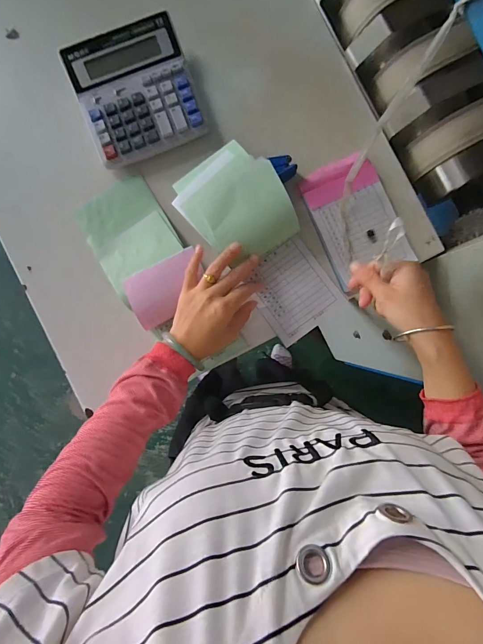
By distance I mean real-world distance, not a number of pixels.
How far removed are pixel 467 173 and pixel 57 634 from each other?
621 millimetres

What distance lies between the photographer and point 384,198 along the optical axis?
458mm

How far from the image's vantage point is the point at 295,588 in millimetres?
165

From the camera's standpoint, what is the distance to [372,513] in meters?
0.18

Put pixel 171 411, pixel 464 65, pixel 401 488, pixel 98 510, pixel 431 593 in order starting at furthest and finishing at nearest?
pixel 464 65 > pixel 171 411 > pixel 98 510 > pixel 401 488 > pixel 431 593

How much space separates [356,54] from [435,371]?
0.45 metres

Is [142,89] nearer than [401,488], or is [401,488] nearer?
[401,488]

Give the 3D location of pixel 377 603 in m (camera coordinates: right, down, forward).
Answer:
(0.065, 0.134, 0.158)

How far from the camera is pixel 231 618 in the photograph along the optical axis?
0.16 metres

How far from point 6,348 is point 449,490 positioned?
5.116 ft

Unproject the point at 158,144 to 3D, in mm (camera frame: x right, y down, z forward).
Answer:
(-115, -246, 453)

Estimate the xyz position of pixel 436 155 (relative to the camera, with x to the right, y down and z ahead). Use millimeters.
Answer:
(272, -233, 459)

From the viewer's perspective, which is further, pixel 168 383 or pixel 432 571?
pixel 168 383

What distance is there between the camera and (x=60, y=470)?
0.32m

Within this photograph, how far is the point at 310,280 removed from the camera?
1.510ft

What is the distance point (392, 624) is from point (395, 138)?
0.55 metres

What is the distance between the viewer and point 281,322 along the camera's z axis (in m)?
0.46

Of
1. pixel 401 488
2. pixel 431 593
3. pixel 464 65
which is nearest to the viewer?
pixel 431 593

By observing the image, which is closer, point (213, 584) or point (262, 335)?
point (213, 584)

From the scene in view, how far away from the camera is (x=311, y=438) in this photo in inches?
9.83

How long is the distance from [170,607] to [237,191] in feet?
1.33

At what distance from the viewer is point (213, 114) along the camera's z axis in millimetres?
466

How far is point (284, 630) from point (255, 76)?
595mm
